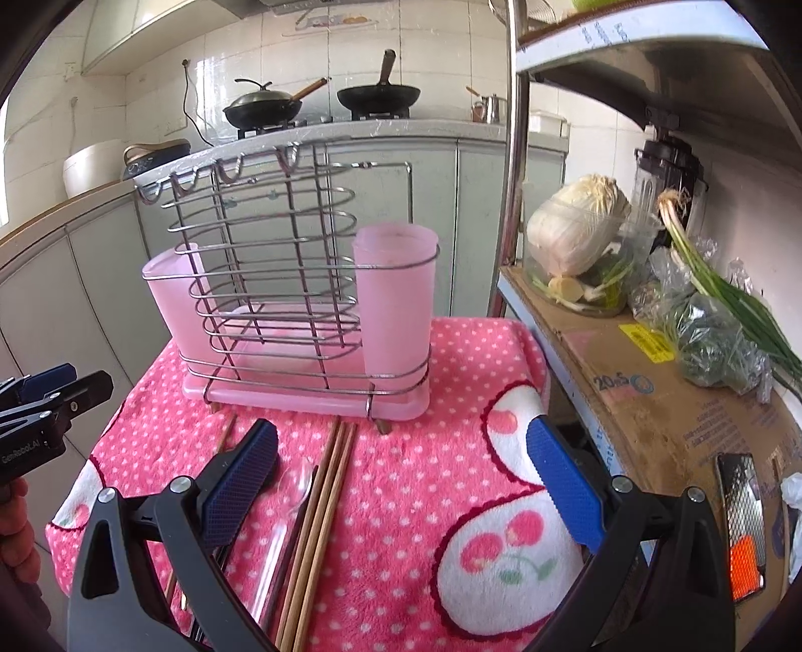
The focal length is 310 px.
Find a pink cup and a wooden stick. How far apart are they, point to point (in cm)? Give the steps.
Pink cup: pixel (396, 300), depth ~ 20.9 cm
Wooden stick: pixel (335, 426), depth ~ 27.8 cm
Offset in the image plane ~ 12.6 cm
Depth offset = 27.8 - 20.9 = 6.9 cm
Total distance = sqrt(offset in the image plane**2 + depth offset**2) = sqrt(12.6**2 + 6.9**2) = 14.4 cm
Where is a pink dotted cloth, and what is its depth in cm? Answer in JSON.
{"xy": [413, 483], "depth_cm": 23.1}
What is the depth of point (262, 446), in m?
0.097
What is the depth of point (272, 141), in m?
0.743
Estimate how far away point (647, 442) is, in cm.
20.3
